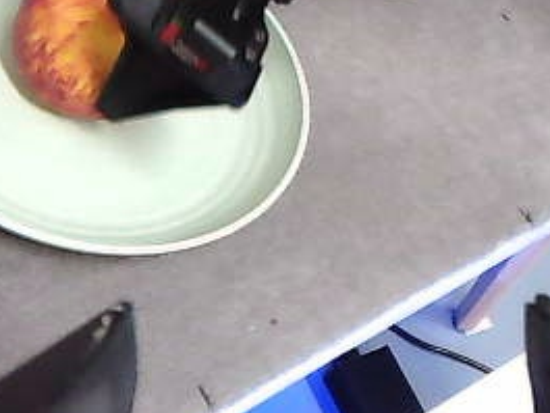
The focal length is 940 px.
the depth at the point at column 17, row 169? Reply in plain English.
Its depth is about 15.8 inches.
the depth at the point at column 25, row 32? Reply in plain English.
Its depth is about 15.4 inches.
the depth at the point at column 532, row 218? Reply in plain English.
Its depth is about 20.2 inches.
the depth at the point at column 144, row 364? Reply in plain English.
Its depth is about 15.1 inches.
